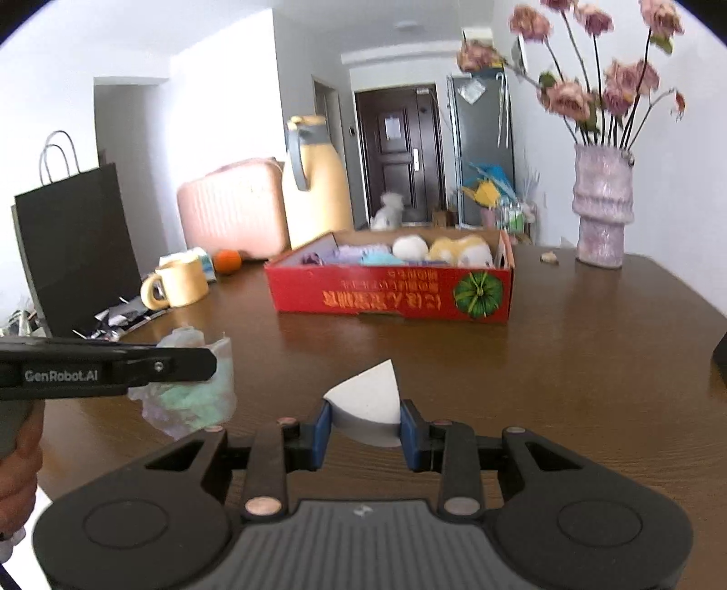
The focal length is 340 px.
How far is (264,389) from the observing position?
1.036 ft

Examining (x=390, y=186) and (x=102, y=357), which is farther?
(x=390, y=186)

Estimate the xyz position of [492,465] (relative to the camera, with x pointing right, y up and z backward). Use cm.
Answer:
(3.7, -4.0, -8.7)

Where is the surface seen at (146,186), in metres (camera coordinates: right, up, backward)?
(-2.565, 1.650, -3.093)

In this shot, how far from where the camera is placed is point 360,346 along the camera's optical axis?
372 millimetres

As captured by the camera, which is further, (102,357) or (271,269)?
(271,269)

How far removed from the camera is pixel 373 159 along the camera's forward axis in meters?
4.482

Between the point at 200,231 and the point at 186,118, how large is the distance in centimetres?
302.6

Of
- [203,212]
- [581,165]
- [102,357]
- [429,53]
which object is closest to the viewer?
[102,357]

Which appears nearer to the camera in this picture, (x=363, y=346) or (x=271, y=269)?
(x=363, y=346)

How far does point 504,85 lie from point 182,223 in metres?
2.934

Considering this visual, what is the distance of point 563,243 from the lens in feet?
4.544

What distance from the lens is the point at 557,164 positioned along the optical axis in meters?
1.367

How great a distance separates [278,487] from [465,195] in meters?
3.203

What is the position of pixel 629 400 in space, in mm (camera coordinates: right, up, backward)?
(237, -66, -229)

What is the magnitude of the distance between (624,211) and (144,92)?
4.416 m

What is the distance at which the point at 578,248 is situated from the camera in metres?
0.580

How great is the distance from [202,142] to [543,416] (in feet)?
11.748

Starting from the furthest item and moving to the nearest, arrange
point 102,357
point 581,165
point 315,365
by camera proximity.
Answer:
point 581,165
point 315,365
point 102,357

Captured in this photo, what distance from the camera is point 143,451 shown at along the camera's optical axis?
239mm

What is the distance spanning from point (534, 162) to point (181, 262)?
2174mm

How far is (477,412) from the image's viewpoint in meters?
0.257

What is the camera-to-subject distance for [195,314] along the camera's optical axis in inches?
20.53
